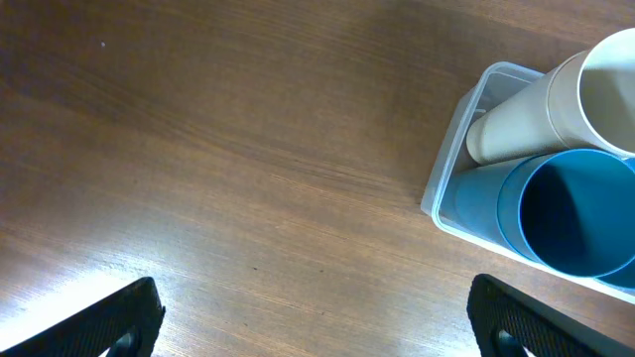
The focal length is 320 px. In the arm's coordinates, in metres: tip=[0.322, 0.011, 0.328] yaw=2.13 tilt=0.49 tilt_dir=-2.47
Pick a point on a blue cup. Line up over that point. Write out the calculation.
Blue cup: at (548, 203)
Where the gripper would land: (331, 212)
Error right in the picture ≈ 0.213 m
Error up in the picture ≈ 0.019 m
Picture right, in the arm's axes = (cos(yaw), sin(yaw)) = (cos(2.13), sin(2.13)) = (-0.531, 0.848)
Picture up, in the arm's axes = (-sin(yaw), cos(yaw)) = (-0.848, -0.531)
Move = error right × picture right + error up × picture up = 0.213 × (-0.531, 0.848) + 0.019 × (-0.848, -0.531) = (-0.129, 0.171) m
Goal = tip + move = (0.322, 0.011) + (-0.129, 0.171) = (0.193, 0.182) m
Distance to move = √((-0.129)² + 0.171²) = 0.214 m
Lined up before moving (within 0.02 m)? 0.214 ≥ 0.02, so no
